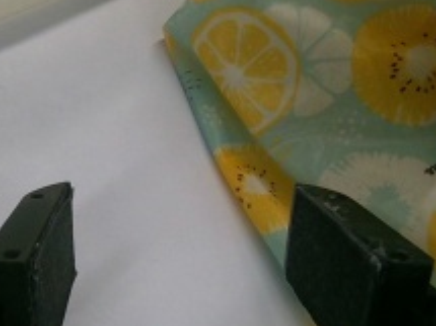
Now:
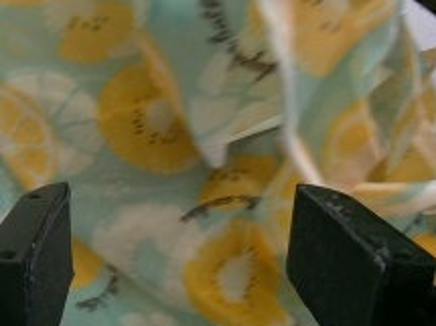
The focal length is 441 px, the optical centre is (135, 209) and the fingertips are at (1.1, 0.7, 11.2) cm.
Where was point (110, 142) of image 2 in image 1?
[358, 85]
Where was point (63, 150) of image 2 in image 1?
[304, 88]
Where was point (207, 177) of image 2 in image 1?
out of view
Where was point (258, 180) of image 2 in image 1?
out of view
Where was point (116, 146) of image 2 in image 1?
[363, 90]
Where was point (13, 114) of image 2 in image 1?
[256, 46]
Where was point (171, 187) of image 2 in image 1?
[412, 139]
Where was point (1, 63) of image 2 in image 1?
out of view
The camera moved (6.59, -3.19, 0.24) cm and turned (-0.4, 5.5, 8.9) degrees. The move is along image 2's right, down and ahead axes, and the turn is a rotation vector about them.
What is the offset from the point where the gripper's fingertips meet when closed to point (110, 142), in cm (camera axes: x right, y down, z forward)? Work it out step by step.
Same point in image 1: (358, 85)
Lens distortion: small
Corrected for the turn = (358, 85) rotated by (0.4, -5.5, -8.9) degrees = (287, 58)
Shift in x = 287 − 110 = 177 px
Pixels from centre = 287 − 135 = 152 px
Depth = (focal length × move right − pixels from centre × move ahead) / shift = (441 × 6.59 − 152 × 0.24) / 177 = (2906.19 − 36.48) / 177 = 2869.71 / 177 = 16.2 cm
Right of the camera = (x − centre x) × depth / focal length = (110 − 135) × 16.2 / 441 = -0.9 cm
Down from the camera = (y − centre y) × depth / focal length = (142 − 209) × 16.2 / 441 = -2.5 cm
Offset = (right, down, depth) − fingertips = (-0.9, -2.5, 16.2) − (1.1, 0.7, 11.2) = (-2.0, -3.2, 5.0) cm
If I closed now, would that point be between the fingertips? no
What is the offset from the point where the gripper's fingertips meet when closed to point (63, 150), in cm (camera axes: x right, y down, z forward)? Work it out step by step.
Same point in image 1: (304, 88)
Lens distortion: small
Corrected for the turn = (304, 88) rotated by (0.4, -5.5, -8.9) degrees = (237, 67)
Shift in x = 237 − 63 = 174 px
Pixels from centre = 237 − 135 = 102 px
Depth = (focal length × move right − pixels from centre × move ahead) / shift = (441 × 6.59 − 102 × 0.24) / 174 = (2906.19 − 24.48) / 174 = 2881.71 / 174 = 16.6 cm
Right of the camera = (x − centre x) × depth / focal length = (63 − 135) × 16.6 / 441 = -2.7 cm
Down from the camera = (y − centre y) × depth / focal length = (150 − 209) × 16.6 / 441 = -2.2 cm
Offset = (right, down, depth) − fingertips = (-2.7, -2.2, 16.6) − (1.1, 0.7, 11.2) = (-3.8, -2.9, 5.4) cm
If I closed now, would that point be between the fingertips? no
